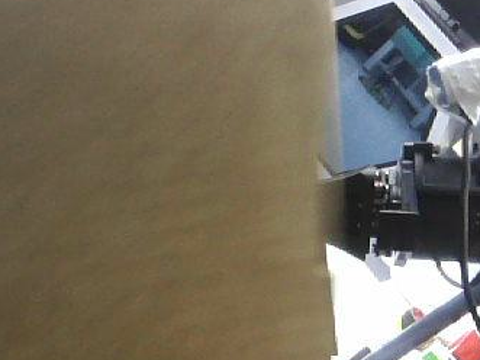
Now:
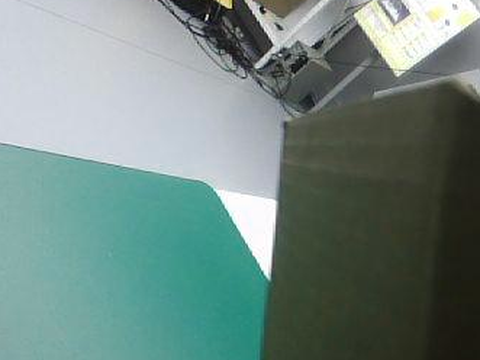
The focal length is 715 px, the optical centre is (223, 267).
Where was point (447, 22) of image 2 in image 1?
out of view
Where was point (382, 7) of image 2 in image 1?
out of view
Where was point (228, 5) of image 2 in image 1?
out of view
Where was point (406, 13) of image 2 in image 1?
out of view
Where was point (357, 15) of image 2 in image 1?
out of view
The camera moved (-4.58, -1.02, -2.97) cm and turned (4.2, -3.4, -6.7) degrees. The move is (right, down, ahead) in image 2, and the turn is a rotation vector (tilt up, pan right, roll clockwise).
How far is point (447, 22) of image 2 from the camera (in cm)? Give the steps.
Match in image 1: out of view, so can't triangulate
Estimated depth ≈ 351.1 cm
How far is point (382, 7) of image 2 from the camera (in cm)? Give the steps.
Match in image 1: out of view, so can't triangulate
Estimated depth ≈ 365.3 cm
